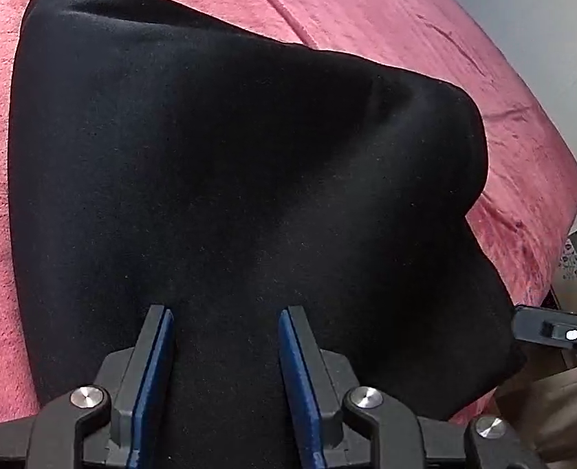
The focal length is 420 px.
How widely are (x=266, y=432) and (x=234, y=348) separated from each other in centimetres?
2.9

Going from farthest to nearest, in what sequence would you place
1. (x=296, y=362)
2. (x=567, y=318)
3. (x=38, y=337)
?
(x=567, y=318) > (x=38, y=337) > (x=296, y=362)

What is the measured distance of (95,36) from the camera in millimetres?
142

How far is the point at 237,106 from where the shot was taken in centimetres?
15.0

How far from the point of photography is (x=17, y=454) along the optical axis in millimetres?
61

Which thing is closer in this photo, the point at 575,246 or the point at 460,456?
the point at 460,456

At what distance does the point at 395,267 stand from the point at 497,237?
1.128ft

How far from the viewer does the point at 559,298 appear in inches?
55.25

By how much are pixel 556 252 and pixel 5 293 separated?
718 mm

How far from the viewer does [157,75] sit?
142 millimetres

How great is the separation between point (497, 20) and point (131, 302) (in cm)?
197.1

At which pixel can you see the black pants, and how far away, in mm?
(234, 204), 146 mm

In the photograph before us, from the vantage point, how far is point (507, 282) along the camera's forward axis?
1.363 feet

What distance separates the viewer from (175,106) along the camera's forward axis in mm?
141

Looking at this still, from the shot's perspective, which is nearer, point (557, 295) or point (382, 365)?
point (382, 365)

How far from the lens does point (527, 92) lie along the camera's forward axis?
1.097m

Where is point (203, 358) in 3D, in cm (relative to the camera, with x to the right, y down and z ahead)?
(-2.6, 3.9, 12.6)

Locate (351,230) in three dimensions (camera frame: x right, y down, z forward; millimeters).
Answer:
(23, -1, 157)
